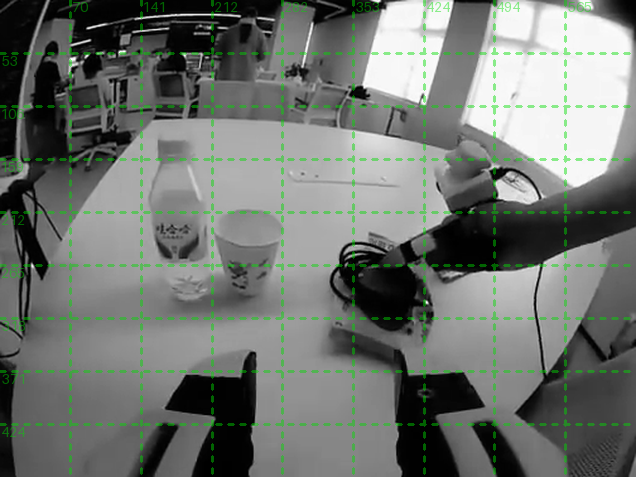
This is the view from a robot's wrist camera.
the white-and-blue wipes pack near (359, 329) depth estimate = 0.260 meters
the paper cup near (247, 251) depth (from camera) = 0.248 meters
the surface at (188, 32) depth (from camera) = 2.196 meters
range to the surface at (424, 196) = 0.669 meters
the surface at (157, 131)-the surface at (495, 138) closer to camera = the surface at (157, 131)
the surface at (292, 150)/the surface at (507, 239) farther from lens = the surface at (292, 150)
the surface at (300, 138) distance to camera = 0.881 meters
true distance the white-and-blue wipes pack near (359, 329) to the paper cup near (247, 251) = 0.136 meters
